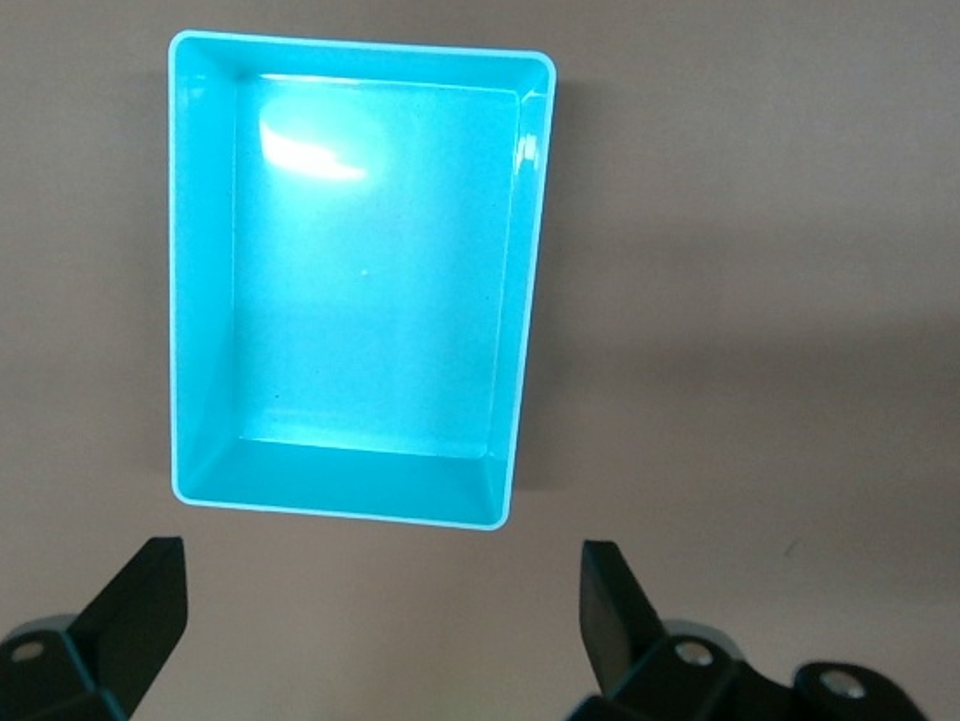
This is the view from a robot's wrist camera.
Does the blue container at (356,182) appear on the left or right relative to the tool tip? Easy: left.
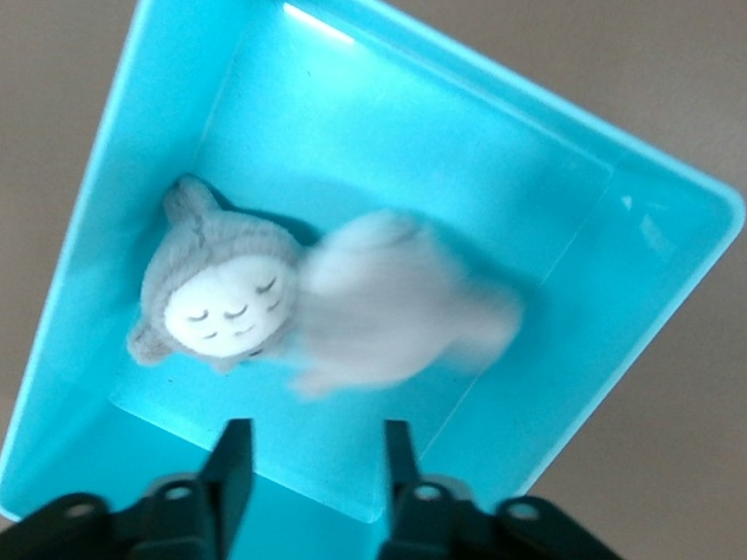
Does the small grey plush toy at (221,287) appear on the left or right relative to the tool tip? Easy: left.
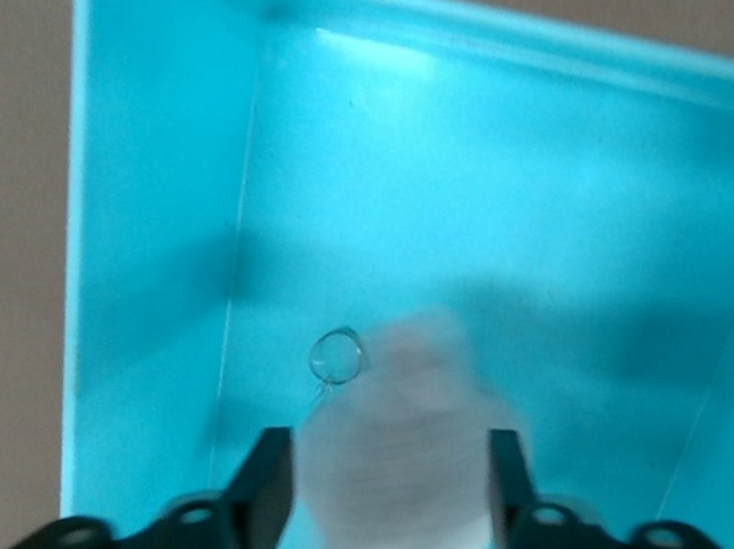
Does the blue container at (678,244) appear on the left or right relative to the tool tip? Easy: right.
